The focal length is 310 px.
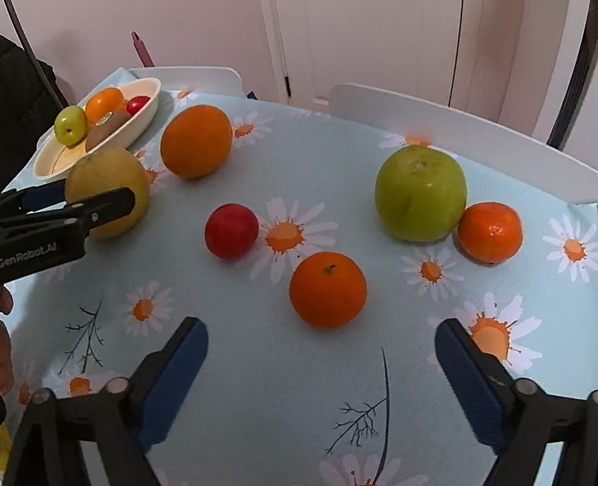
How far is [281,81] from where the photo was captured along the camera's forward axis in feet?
4.30

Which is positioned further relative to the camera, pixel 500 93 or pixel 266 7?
pixel 266 7

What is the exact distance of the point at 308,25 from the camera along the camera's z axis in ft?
3.29

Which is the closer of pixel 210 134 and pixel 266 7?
pixel 210 134

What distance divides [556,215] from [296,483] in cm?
23.3

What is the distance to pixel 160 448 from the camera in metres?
0.12

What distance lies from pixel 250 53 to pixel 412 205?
1.28 meters

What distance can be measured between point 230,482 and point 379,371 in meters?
0.09

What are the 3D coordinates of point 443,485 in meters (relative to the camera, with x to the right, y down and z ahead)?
(0.062, 0.110, 0.092)

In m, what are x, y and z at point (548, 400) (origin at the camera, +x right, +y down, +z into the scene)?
(0.064, 0.042, 0.051)

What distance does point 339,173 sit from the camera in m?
0.21

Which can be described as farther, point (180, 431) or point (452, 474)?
point (180, 431)

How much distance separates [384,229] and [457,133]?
0.10 metres

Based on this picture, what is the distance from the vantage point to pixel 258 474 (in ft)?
0.36

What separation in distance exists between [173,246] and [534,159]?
26.0cm

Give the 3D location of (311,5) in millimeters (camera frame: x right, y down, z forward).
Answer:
(33, -919, 919)

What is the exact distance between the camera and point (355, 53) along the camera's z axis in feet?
3.30

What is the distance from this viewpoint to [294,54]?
45.57 inches

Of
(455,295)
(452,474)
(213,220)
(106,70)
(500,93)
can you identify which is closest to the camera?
(452,474)

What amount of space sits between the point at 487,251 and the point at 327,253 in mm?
87

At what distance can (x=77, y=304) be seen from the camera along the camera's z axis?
178 millimetres

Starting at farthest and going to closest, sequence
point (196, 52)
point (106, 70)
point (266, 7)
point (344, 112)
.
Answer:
point (266, 7)
point (196, 52)
point (106, 70)
point (344, 112)

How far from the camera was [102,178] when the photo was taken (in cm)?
17.4
